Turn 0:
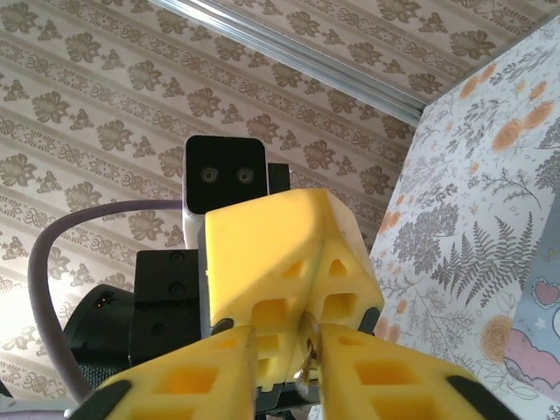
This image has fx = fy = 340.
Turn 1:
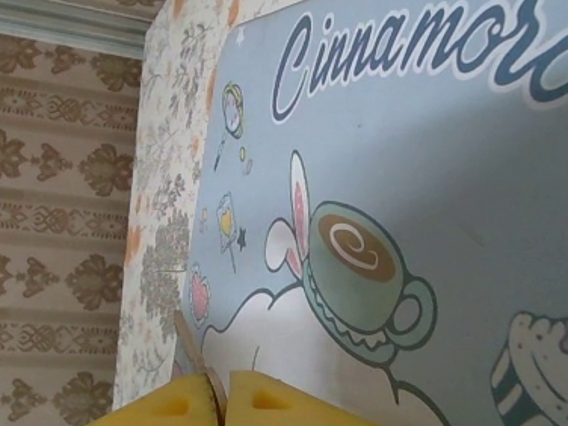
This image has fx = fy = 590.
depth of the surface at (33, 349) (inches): 26.6
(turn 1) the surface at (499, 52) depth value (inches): 3.1
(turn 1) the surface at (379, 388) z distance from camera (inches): 3.7
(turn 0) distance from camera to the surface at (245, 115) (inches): 29.1
